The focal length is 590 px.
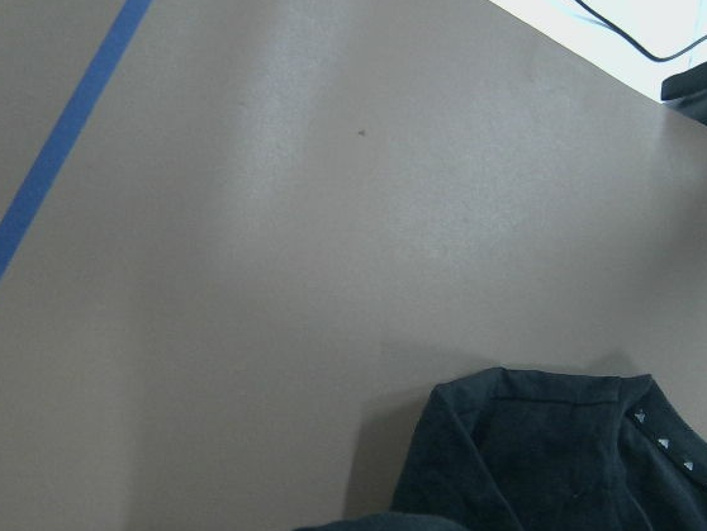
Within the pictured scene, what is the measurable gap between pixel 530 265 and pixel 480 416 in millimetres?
87

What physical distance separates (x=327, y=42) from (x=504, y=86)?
4.16 inches

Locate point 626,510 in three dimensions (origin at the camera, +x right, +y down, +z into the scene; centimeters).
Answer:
(14.3, 12.9, 30.6)

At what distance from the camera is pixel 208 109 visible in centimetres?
27.7

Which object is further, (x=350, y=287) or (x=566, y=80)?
(x=566, y=80)

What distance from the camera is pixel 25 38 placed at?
25.6 centimetres

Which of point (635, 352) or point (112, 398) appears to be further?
point (635, 352)

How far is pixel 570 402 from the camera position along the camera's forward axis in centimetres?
30.7

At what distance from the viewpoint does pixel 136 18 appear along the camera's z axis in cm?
27.4

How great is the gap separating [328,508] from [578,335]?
0.537ft

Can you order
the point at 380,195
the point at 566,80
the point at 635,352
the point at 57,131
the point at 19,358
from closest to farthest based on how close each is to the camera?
the point at 19,358
the point at 57,131
the point at 380,195
the point at 635,352
the point at 566,80

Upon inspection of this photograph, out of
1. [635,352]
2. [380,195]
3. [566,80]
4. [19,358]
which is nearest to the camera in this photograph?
[19,358]

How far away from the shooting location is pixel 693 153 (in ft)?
1.242

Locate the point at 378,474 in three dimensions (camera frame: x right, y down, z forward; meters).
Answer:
(0.011, 0.096, 0.269)

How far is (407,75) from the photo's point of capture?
319mm

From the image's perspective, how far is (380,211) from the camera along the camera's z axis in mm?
297

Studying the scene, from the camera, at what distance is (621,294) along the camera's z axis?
337 millimetres

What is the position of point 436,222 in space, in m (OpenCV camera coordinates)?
(0.043, -0.022, 0.307)

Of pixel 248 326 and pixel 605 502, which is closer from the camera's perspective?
pixel 248 326

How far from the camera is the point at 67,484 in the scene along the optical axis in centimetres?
22.6

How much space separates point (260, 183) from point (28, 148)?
9.8 centimetres

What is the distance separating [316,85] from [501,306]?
14.8 centimetres

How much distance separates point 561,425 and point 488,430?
4.3cm
